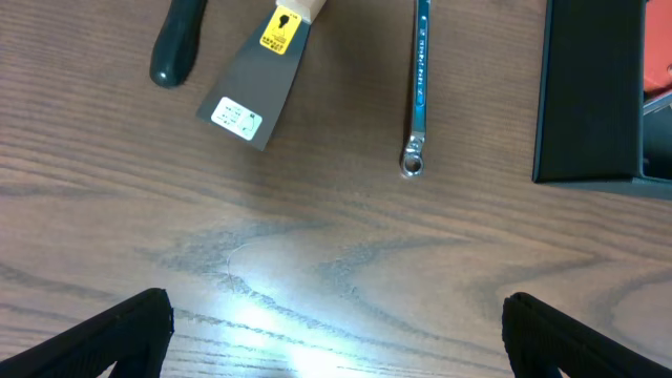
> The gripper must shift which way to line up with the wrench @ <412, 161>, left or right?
Right.
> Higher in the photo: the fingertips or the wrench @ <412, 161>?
In the photo, the wrench @ <412, 161> appears higher than the fingertips.
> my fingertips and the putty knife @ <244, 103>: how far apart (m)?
Estimated at 0.172 metres.
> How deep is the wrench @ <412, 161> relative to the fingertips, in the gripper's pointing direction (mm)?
The wrench @ <412, 161>: 156 millimetres.
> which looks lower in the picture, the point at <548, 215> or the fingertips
The fingertips are lower in the picture.
